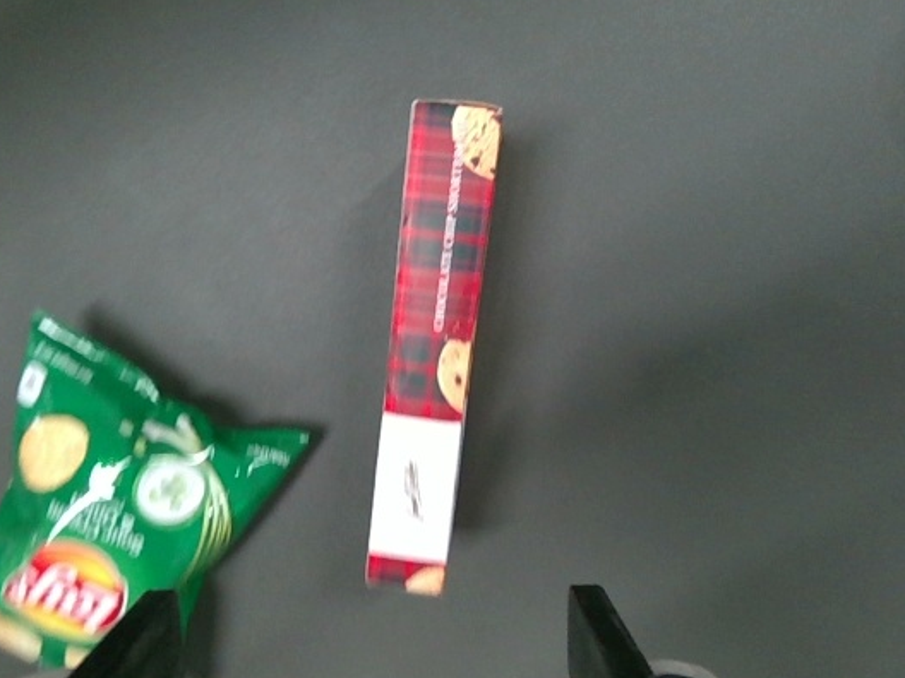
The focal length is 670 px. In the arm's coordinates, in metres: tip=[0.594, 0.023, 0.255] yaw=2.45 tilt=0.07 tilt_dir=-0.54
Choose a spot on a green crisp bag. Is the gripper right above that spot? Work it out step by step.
Green crisp bag: at (101, 499)
Spot straight below the gripper: (415, 427)
Offset right in the image ~ -0.169 m
Offset up in the image ~ -0.044 m
Image right, in the arm's axes = (cos(yaw), sin(yaw)) = (cos(2.45), sin(2.45)) = (-0.770, 0.638)
Image up, in the arm's axes = (-sin(yaw), cos(yaw)) = (-0.638, -0.770)
Move = offset right * image right + offset up * image up = -0.169 * (-0.770, 0.638) + (-0.044) * (-0.638, -0.770) = (0.158, -0.074) m
Target = tip + move = (0.594, 0.023) + (0.158, -0.074) = (0.752, -0.051) m
Distance to move = sqrt(0.158**2 + (-0.074)**2) = 0.174 m
Lined up (within 0.02 m)? 0.174 >= 0.02, so no
